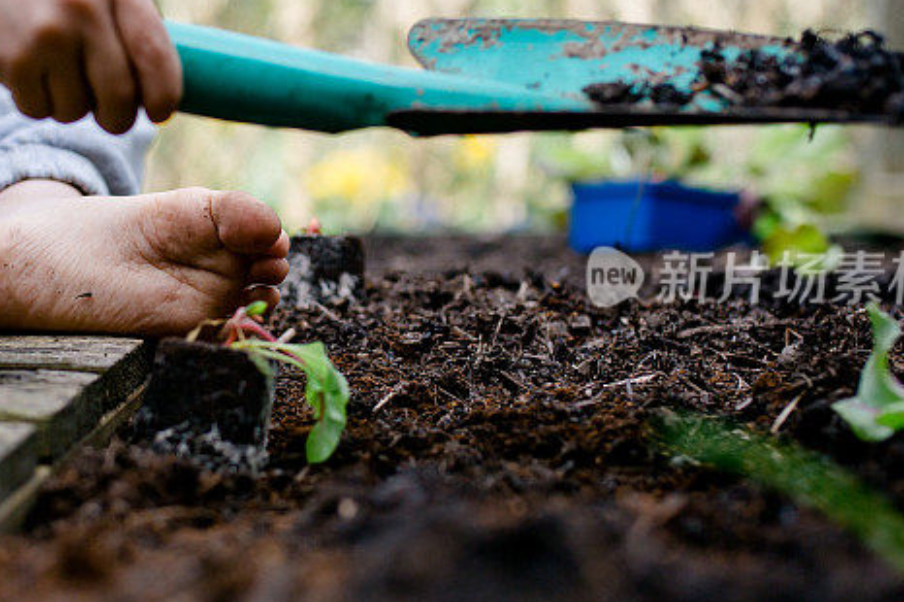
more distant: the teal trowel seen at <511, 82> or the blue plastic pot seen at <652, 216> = the blue plastic pot
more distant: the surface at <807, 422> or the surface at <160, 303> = the surface at <160, 303>
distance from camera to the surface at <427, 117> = 20.3 inches
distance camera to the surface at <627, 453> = 18.8 inches
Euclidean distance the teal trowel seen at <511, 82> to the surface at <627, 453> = 5.4 inches
